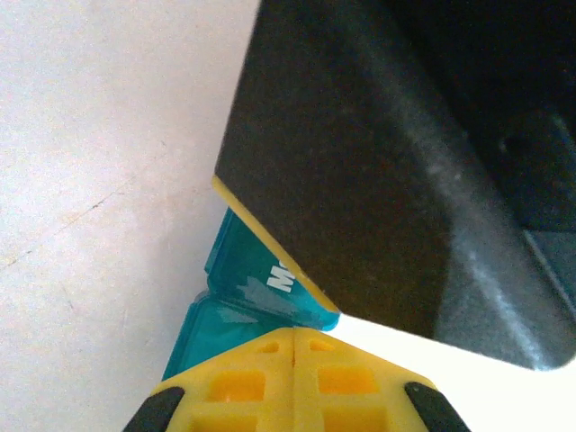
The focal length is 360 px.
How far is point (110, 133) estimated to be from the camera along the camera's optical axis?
110 mm

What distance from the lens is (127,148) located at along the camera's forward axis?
111mm

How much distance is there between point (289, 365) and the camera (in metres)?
0.070

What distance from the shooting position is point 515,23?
0.108 ft

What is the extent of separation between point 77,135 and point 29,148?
0.54 inches

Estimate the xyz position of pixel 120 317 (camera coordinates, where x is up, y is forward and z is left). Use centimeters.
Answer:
(-3.1, 10.5, 5.1)

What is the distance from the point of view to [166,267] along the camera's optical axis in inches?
4.34

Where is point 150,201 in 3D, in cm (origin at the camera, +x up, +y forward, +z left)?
(0.5, 11.1, 4.3)

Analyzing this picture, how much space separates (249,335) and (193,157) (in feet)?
0.195

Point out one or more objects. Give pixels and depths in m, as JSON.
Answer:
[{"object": "organiser", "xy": [238, 302], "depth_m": 0.093}]

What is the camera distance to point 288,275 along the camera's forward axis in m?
0.095

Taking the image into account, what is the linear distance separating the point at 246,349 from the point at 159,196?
5.8cm

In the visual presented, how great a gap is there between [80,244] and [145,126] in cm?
4.1

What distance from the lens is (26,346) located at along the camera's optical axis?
0.098 meters

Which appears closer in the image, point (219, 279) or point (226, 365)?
point (226, 365)

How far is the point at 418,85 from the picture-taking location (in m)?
0.035

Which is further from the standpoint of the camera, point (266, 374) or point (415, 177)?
point (266, 374)

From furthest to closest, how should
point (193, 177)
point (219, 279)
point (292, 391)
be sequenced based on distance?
point (193, 177)
point (219, 279)
point (292, 391)
